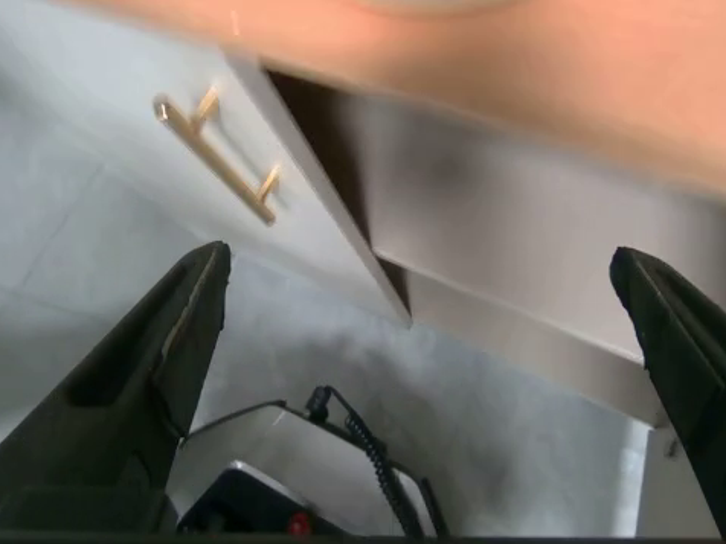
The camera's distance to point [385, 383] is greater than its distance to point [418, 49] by 73.6 cm.
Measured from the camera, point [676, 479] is 54.6 cm away.
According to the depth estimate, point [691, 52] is 14.2 cm from the camera.
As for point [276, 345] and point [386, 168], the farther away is point [276, 345].
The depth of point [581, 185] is 50.7 cm.
